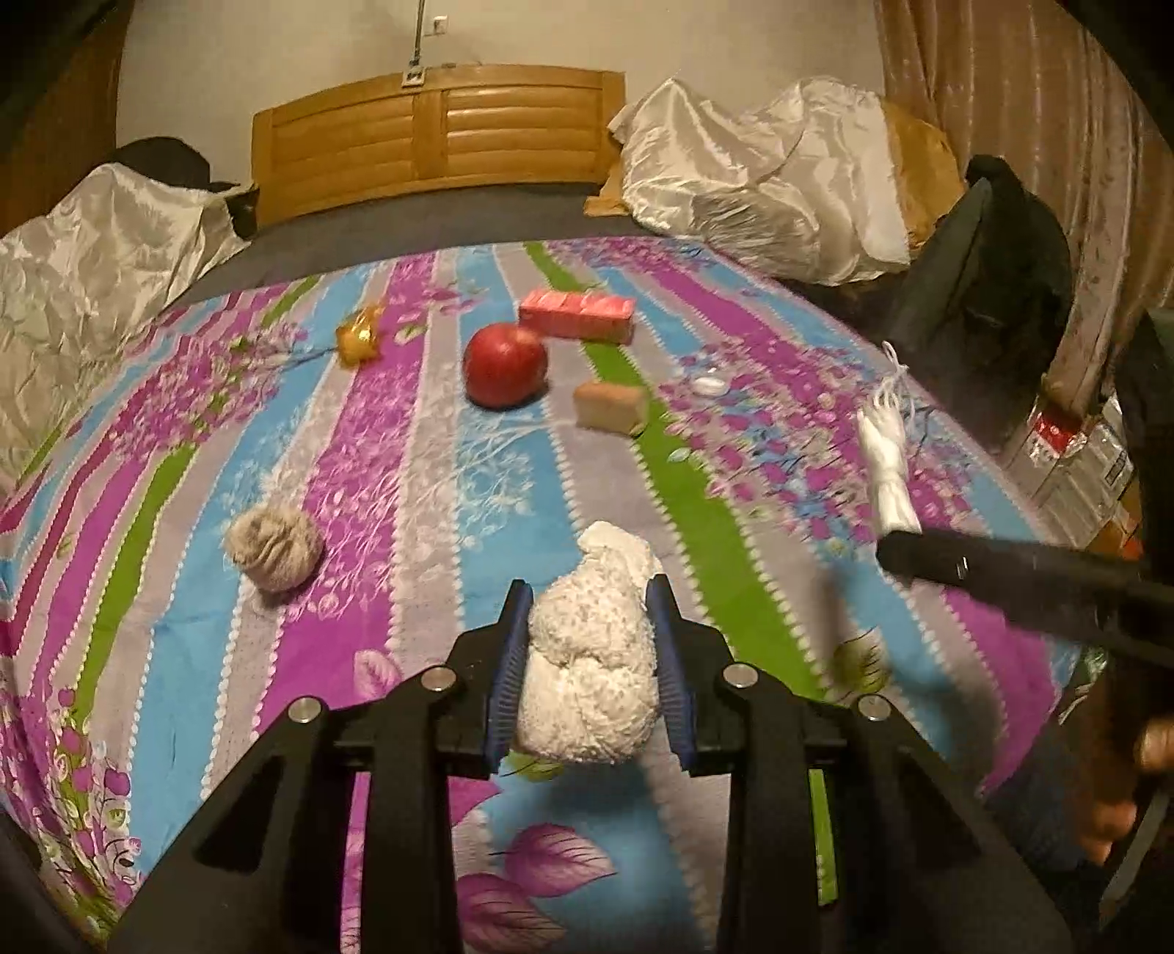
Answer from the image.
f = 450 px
I'd like to know the width of the red apple.
0.077 meters
If I drew a straight line from the red apple at (503,356) to the wooden headboard at (348,144), how long would it be?
1.690 meters
Depth check: which is nearer the camera, the red apple or the wooden headboard at (348,144)?
The red apple
